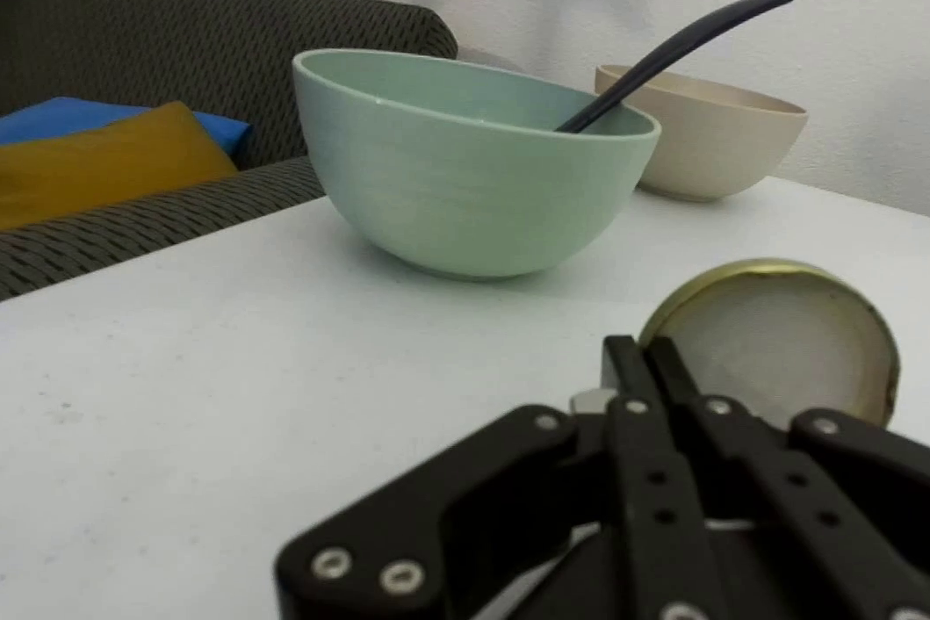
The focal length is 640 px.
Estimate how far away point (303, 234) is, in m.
0.280
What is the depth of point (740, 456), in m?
0.105
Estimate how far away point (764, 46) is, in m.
0.747
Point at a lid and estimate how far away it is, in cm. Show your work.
Pixel: (779, 348)
Opposite edges: (673, 291), (897, 392)
Size in the image = √((897 - 673)² + (392 - 291)²) = 246 px
Real size ≈ 6.8 cm
Depth = focal length × real size / size in the image = 640 × 6.8 / 246 = 17.7 cm
